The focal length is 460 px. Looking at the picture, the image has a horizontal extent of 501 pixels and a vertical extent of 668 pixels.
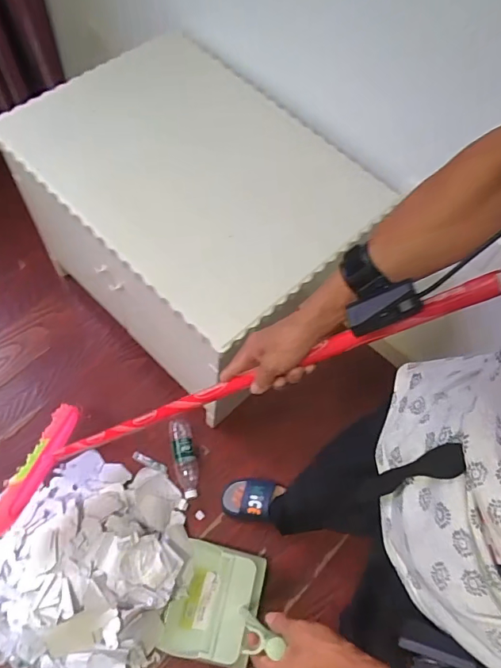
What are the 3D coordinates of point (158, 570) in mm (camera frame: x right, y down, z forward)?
(-230, 588, 1084)

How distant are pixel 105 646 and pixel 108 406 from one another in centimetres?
70.1

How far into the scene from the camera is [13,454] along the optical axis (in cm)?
130.8

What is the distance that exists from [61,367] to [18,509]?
0.580 metres

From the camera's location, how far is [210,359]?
1.016 metres

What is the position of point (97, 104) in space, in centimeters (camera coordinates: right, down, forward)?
(-42.1, -61.8, 133.4)

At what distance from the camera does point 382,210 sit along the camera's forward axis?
114.6cm

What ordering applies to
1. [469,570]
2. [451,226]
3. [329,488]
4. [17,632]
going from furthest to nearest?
[17,632]
[329,488]
[451,226]
[469,570]

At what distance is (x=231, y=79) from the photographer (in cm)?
142.0

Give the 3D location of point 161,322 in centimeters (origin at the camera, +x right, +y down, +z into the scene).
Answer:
(-22.8, -2.4, 118.0)

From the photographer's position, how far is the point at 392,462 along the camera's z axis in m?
0.468

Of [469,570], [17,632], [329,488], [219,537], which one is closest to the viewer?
[469,570]

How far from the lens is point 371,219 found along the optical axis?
114.1 centimetres

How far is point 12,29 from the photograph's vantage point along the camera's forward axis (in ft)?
5.652

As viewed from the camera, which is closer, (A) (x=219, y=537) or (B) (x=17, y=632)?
(B) (x=17, y=632)

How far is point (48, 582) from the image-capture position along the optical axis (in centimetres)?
101.8

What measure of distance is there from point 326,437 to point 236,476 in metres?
0.286

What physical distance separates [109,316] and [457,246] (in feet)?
4.253

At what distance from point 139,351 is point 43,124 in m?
0.672

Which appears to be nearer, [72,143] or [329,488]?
[329,488]

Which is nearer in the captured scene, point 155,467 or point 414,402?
point 414,402

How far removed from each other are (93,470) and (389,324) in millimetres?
1098

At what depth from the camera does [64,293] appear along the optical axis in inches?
62.56
